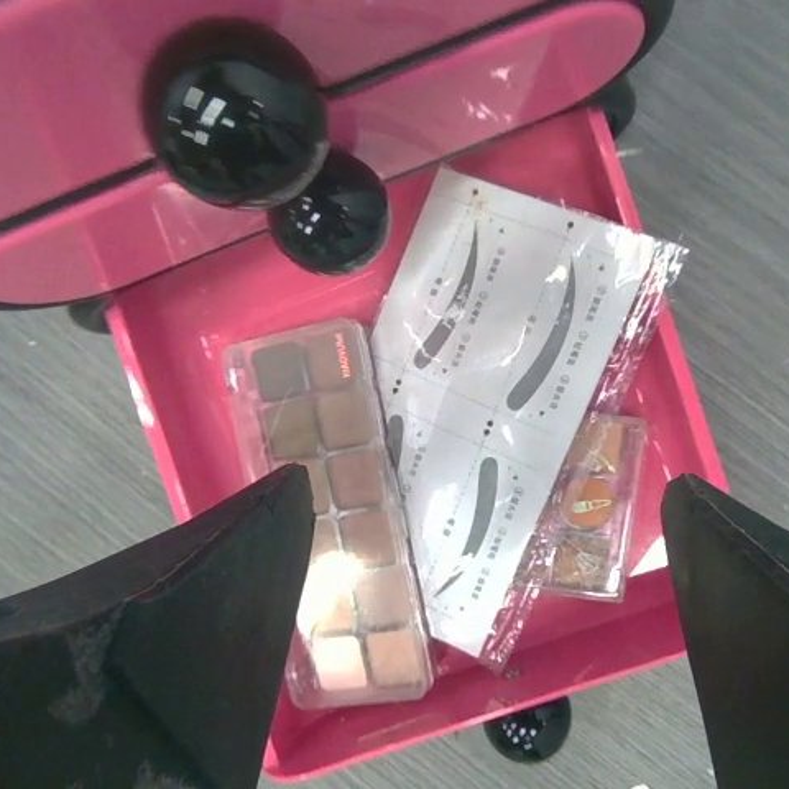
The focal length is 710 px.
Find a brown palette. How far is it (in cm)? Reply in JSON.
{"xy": [306, 410], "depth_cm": 25.1}
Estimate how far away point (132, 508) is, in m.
0.272
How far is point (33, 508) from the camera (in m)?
0.273
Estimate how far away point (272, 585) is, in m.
0.124
